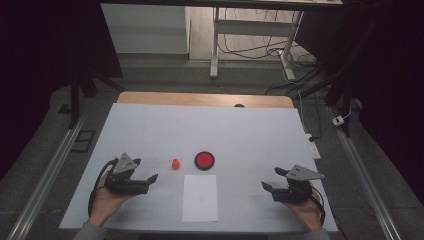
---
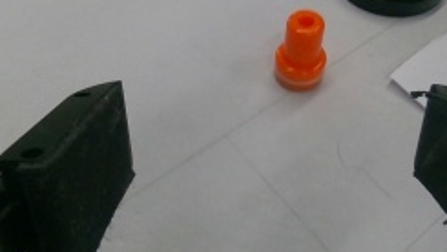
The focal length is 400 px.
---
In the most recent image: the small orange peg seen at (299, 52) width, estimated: 0.9 in
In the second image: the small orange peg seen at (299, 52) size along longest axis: 1.5 in
